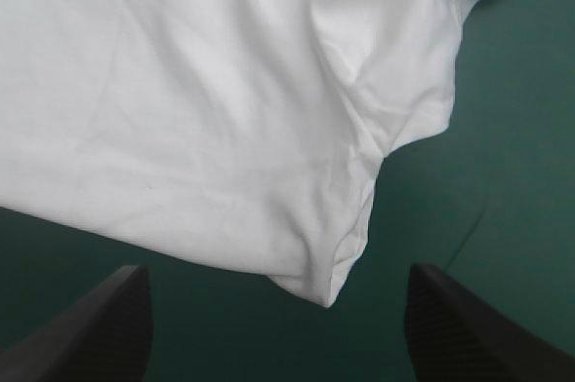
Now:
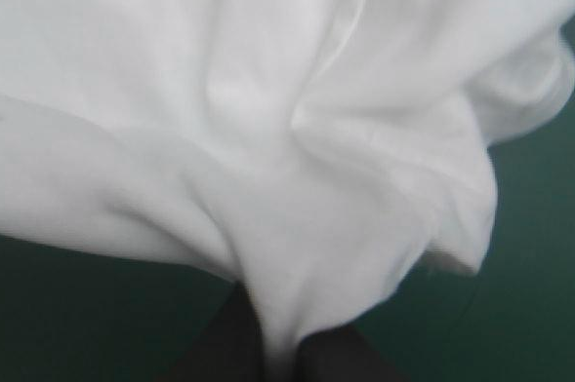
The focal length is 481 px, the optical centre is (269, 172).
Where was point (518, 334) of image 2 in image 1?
[524, 251]
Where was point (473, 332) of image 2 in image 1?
[484, 250]
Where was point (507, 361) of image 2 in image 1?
[515, 276]
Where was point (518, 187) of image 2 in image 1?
[521, 117]
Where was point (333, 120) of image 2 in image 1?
[362, 52]
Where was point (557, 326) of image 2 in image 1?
[559, 243]
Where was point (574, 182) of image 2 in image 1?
[569, 112]
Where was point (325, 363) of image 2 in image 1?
on the gripper
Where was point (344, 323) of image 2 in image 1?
on the gripper
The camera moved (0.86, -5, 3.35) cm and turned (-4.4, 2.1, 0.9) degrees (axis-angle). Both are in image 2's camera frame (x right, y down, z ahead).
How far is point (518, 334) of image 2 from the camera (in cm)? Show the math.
Same point in image 1: (524, 251)
Lens distortion: small
Corrected for the turn = (524, 251) rotated by (4.4, -2.1, -0.9) degrees = (501, 209)
Shift in y = 209 - 334 = -125 px
Pixels from centre = 209 - 172 = 37 px
Depth = (focal length × move down - pixels from centre × move ahead) / shift = (481 × (-5) - 37 × 3.35) / (-125) = (-2405 - 123.95) / (-125) = -2528.95 / (-125) = 20.2 cm
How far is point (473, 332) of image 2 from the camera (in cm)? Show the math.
Same point in image 1: (484, 250)
Lens distortion: small
Corrected for the turn = (484, 250) rotated by (4.4, -2.1, -0.9) degrees = (462, 208)
Shift in y = 208 - 332 = -124 px
Pixels from centre = 208 - 172 = 36 px
Depth = (focal length × move down - pixels from centre × move ahead) / shift = (481 × (-5) - 36 × 3.35) / (-124) = (-2405 - 120.6) / (-124) = -2525.6 / (-124) = 20.4 cm
